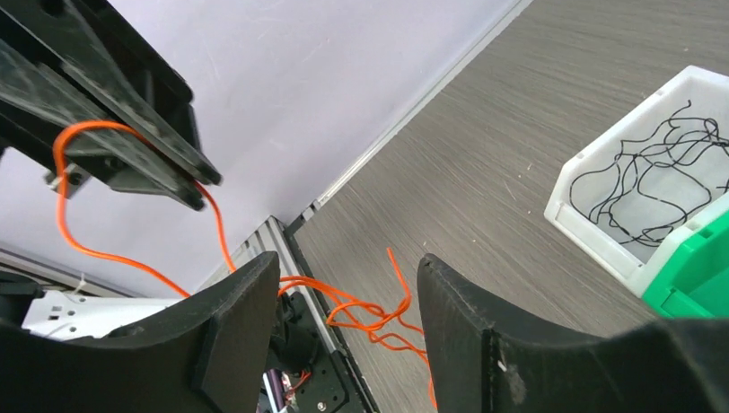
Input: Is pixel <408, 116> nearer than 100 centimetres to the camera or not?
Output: Yep.
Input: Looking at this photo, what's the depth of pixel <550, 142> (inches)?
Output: 19.8
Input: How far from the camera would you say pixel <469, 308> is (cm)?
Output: 9.0
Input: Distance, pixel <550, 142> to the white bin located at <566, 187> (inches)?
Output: 5.2
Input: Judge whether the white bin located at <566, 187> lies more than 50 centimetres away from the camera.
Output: Nope.
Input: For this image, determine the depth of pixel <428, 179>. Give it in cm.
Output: 59.0
